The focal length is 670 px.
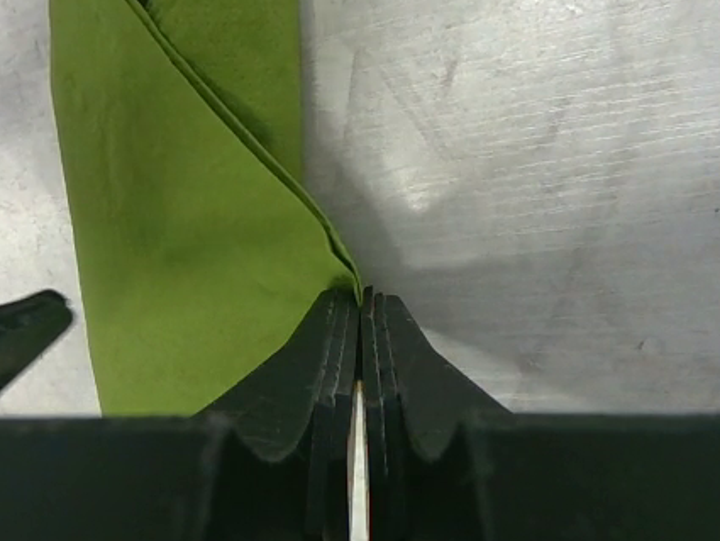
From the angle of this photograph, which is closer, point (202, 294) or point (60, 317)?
point (60, 317)

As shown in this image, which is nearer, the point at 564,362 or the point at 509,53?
the point at 509,53

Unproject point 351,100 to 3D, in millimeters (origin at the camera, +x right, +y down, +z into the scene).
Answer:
(-2, -36, 139)

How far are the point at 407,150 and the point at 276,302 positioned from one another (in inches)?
1.93

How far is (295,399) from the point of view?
0.281 ft

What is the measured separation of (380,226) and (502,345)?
0.121ft

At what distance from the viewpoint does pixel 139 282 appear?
0.17 m

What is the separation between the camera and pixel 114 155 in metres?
0.16

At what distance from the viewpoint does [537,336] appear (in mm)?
141

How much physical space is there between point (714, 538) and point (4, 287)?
0.823 ft

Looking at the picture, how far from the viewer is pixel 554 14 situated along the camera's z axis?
11.3 centimetres

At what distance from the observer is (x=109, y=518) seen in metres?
0.03

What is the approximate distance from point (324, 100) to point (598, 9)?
0.06 m

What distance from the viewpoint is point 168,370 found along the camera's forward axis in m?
0.19

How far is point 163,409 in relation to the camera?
0.642 ft

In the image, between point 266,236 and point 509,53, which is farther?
point 266,236

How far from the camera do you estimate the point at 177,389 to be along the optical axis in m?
0.19

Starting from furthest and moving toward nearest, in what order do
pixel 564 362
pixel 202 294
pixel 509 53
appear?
pixel 202 294 → pixel 564 362 → pixel 509 53

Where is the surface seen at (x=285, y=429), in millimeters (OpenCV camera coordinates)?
(-8, 17, 74)

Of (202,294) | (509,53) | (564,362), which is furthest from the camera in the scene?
(202,294)

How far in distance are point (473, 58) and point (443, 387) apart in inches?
2.57

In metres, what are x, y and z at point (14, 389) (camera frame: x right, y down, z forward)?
(-0.135, 0.046, 0.263)
